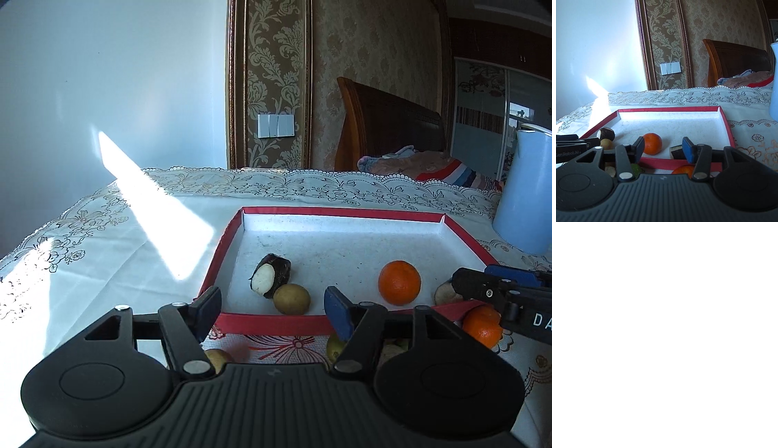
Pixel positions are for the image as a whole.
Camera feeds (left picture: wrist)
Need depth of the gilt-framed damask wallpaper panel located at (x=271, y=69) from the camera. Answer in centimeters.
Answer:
Roughly 83.0 centimeters.
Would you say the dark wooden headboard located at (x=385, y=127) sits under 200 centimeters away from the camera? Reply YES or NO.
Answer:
YES
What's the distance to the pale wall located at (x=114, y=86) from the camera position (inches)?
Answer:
The depth is 23.5 inches.
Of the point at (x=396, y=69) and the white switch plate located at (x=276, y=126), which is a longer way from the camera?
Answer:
The point at (x=396, y=69), by depth.
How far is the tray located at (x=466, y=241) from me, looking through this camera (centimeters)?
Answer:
Somewhere near 28.3 centimeters.
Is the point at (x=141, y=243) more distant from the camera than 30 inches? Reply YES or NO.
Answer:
NO
